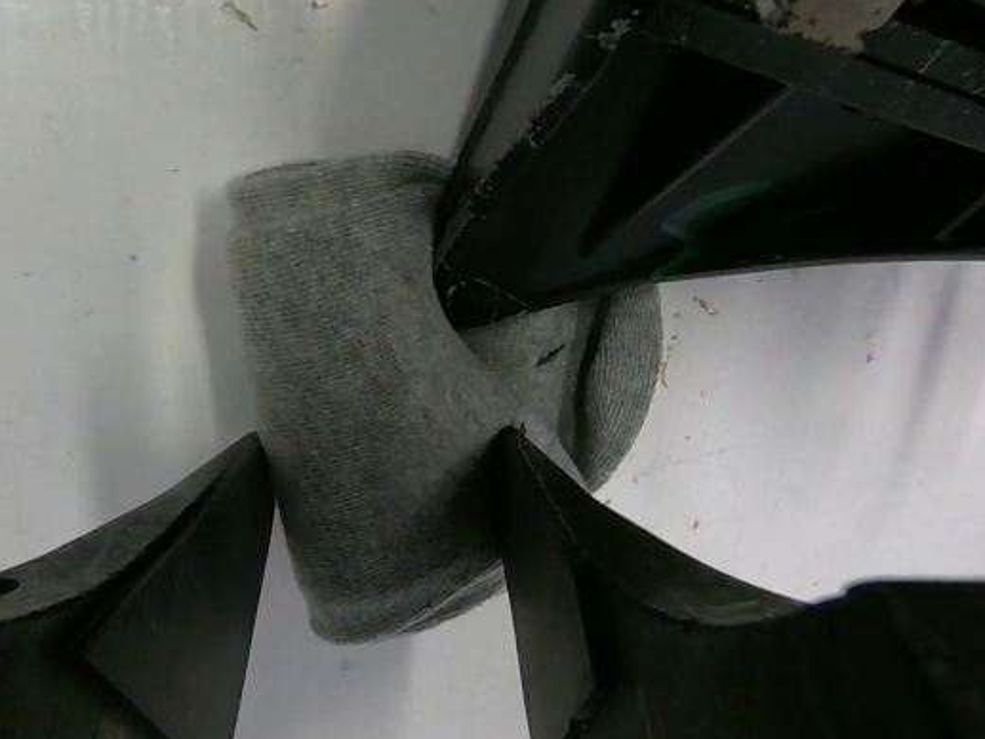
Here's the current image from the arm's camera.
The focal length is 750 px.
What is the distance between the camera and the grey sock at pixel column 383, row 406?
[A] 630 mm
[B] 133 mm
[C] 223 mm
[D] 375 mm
B
